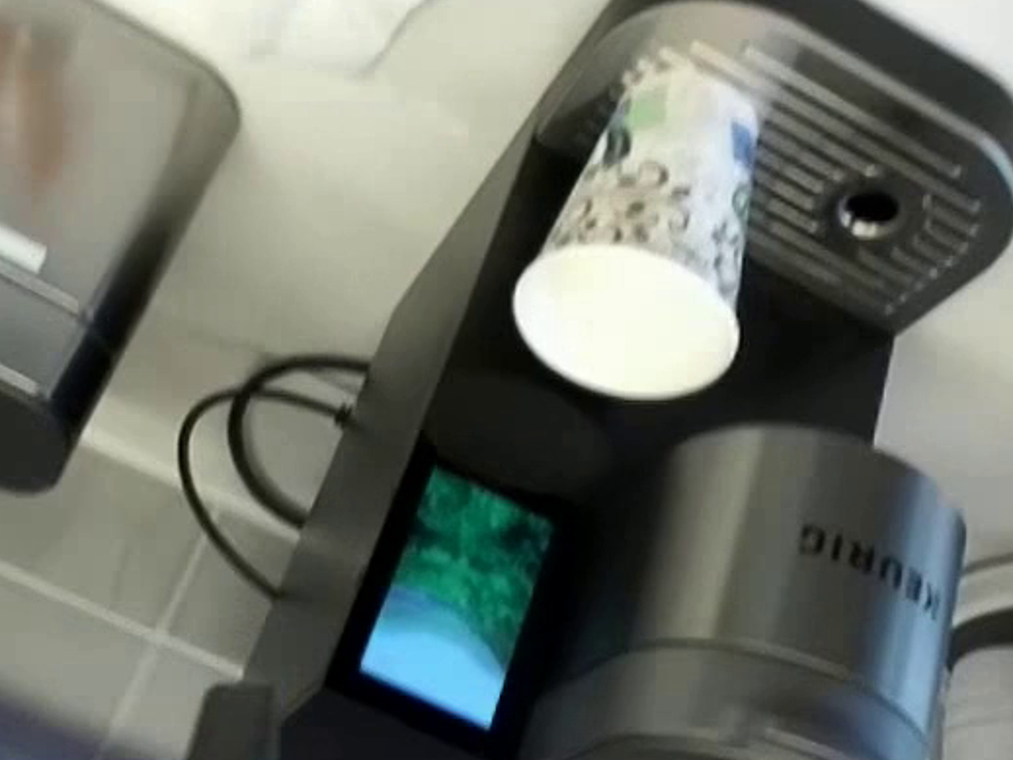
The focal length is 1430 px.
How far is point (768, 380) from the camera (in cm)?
63.9
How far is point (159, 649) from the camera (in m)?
0.877
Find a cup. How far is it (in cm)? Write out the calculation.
Position in the image: (631, 280)
Opposite edges: (588, 388), (750, 99)
Size in pixels = √((750 - 588)² + (388 - 99)²) = 331 px
Physical size ≈ 13.4 cm
Depth = focal length × physical size / size in pixels = 1430 × 13.4 / 331 = 57.9 cm
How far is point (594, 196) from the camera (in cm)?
54.9
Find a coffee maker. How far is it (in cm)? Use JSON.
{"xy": [604, 745], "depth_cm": 48.3}
